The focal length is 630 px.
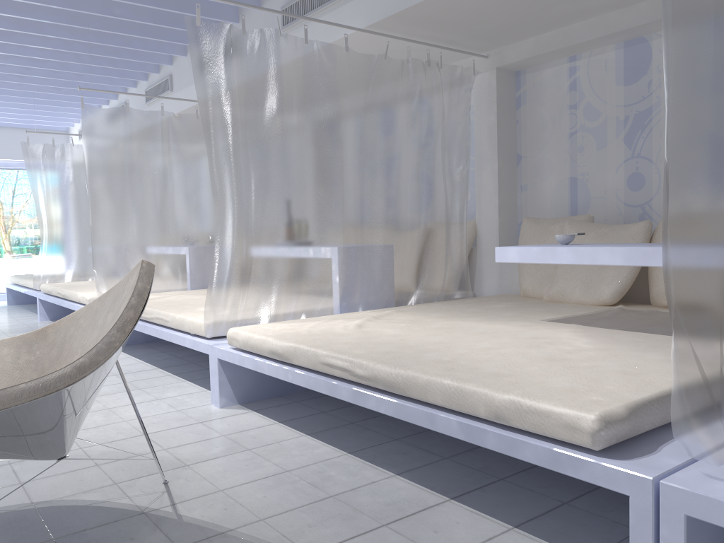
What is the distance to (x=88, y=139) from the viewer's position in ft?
15.5

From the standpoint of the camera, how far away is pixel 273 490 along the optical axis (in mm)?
2036

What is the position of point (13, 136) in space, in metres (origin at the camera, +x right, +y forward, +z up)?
(-4.92, 8.85, 1.90)

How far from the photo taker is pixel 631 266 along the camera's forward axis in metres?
3.23

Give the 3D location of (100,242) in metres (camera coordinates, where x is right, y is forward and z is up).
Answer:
(-2.03, 4.85, 0.23)

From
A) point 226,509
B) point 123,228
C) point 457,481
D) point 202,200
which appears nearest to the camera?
point 226,509

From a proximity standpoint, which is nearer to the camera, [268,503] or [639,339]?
[268,503]

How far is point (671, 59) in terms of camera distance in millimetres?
1234

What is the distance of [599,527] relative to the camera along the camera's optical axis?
1719 millimetres

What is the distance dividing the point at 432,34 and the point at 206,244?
264 centimetres

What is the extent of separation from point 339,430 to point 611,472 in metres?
1.44

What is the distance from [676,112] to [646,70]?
2532mm

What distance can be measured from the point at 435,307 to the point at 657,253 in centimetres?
150

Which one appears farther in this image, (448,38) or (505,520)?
(448,38)

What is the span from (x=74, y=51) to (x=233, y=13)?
163cm

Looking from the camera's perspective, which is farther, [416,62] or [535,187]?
[535,187]

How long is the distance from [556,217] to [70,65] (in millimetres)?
4802

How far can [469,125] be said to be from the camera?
4061mm

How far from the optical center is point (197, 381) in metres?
3.61

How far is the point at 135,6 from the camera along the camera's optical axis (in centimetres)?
467

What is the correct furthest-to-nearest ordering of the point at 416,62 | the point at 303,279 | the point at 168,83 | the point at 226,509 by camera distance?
the point at 168,83 → the point at 416,62 → the point at 303,279 → the point at 226,509

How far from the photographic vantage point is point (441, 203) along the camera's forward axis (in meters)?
3.92

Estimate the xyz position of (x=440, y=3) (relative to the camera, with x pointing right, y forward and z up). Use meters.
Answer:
(0.41, 3.26, 1.39)
